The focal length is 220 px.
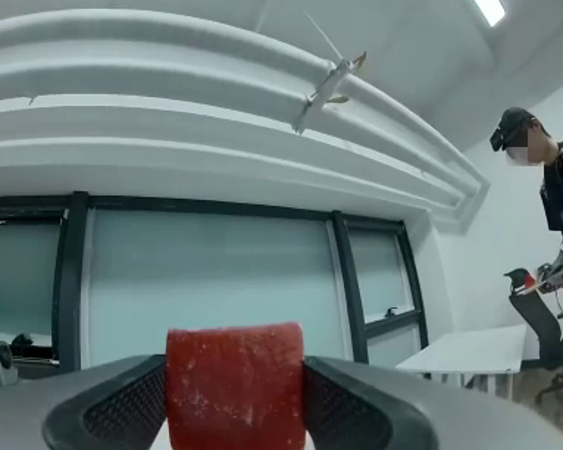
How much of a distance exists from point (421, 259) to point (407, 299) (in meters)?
0.38

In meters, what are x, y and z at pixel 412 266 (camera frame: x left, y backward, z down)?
(-1.229, -1.986, 0.359)

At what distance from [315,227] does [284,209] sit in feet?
0.97

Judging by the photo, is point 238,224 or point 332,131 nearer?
point 332,131

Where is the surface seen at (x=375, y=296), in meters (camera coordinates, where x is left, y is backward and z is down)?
(-0.769, -1.722, 0.550)

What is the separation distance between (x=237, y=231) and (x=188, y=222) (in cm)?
29.7

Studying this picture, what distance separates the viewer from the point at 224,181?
1088 mm

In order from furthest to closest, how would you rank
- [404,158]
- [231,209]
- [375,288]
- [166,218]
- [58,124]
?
[375,288], [404,158], [231,209], [166,218], [58,124]

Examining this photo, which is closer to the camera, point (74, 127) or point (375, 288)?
point (74, 127)

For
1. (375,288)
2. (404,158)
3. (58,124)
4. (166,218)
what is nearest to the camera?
(58,124)

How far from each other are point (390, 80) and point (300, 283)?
2345 mm

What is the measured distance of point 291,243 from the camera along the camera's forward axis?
1490 mm

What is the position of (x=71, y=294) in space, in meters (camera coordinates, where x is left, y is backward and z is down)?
(0.897, -0.657, 0.289)

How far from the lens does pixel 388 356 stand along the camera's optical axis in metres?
1.59

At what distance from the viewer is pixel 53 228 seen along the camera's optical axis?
84.6cm

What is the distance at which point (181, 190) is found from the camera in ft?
3.56

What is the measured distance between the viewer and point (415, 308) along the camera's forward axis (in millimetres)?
1894

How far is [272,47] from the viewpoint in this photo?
2.343 ft

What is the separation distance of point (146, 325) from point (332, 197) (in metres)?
1.32

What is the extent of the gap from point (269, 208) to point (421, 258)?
1.50 metres

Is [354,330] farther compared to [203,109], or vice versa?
[354,330]

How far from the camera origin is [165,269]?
1020mm

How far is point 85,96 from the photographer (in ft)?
2.24
